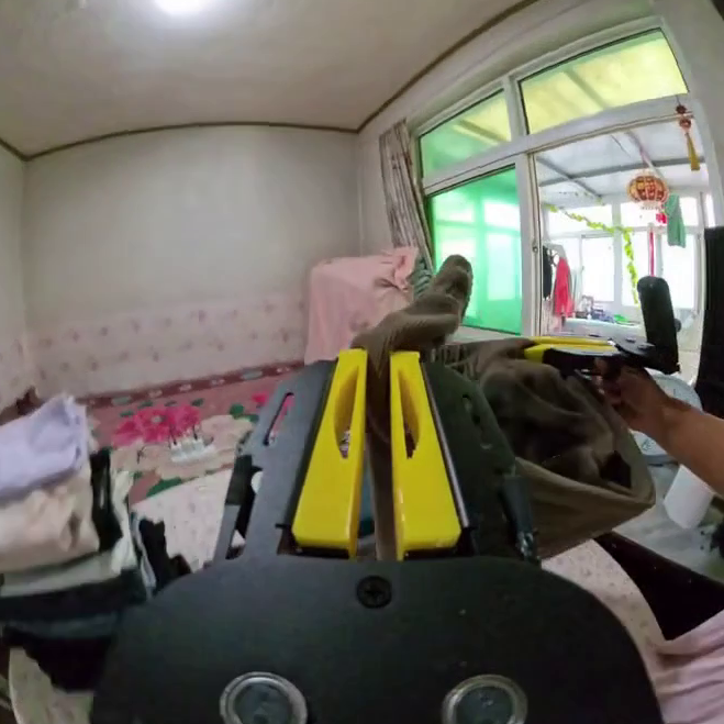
The z-distance from the camera to the spot at (488, 586) is 1.8 inches.
The z-distance from the camera to the spot at (457, 583) is 1.9 inches.
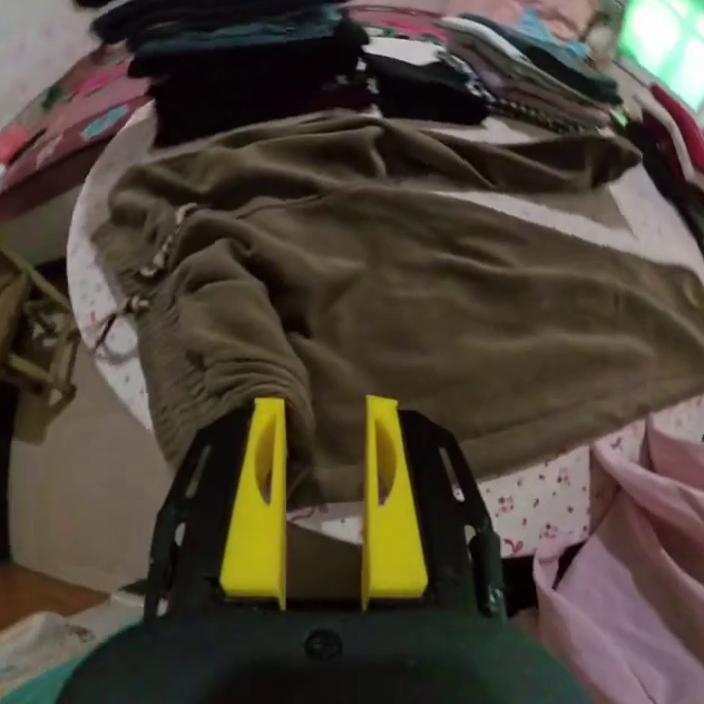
The z-distance from the camera to the spot at (215, 202) is 15.1 inches.
The z-distance from the camera to the spot at (323, 335) is 13.9 inches.
